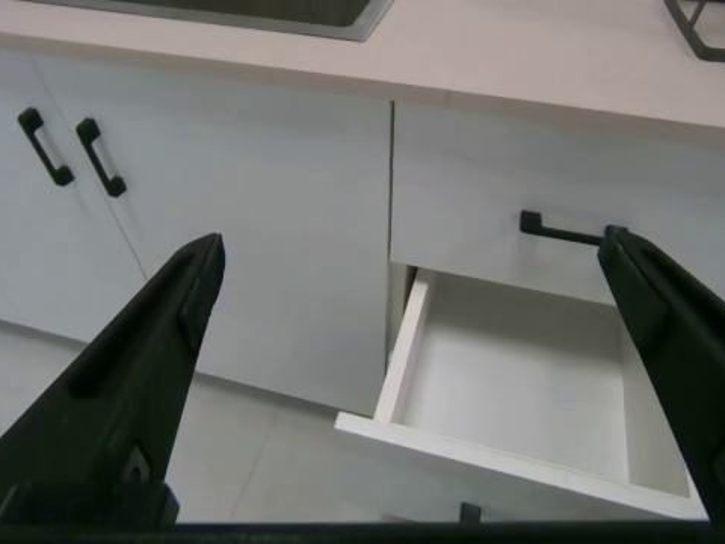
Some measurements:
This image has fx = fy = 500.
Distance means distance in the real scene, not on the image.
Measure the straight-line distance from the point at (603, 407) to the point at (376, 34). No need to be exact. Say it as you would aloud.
fifty-four centimetres
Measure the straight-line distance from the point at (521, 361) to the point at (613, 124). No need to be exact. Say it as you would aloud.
forty centimetres
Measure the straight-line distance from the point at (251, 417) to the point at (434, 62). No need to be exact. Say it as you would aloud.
eighty centimetres
